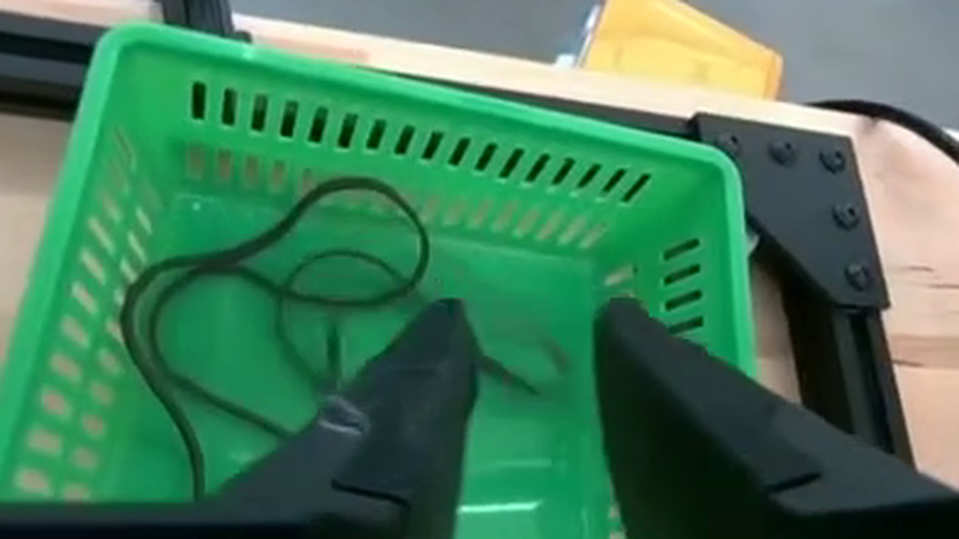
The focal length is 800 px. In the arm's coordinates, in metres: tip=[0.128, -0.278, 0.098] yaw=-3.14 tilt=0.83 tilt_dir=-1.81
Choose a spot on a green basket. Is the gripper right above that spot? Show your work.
Green basket: at (401, 259)
Spot straight below the gripper: (399, 449)
Offset right in the picture ≈ -0.002 m
Offset up in the picture ≈ 0.050 m
Picture right, in the arm's axes = (cos(yaw), sin(yaw)) = (cos(-3.14), sin(-3.14)) = (-1.000, -0.002)
Picture up, in the arm's axes = (-sin(yaw), cos(yaw)) = (0.002, -1.000)
Move = offset right · picture right + offset up · picture up = -0.002 · (-1.000, -0.002) + 0.050 · (0.002, -1.000) = (0.002, -0.050) m
Target = tip + move = (0.128, -0.278) + (0.002, -0.050) = (0.130, -0.328) m
Distance to move = √(0.002² + (-0.050)²) = 0.050 m
Lined up (within 0.02 m)? 0.050 ≥ 0.02, so no
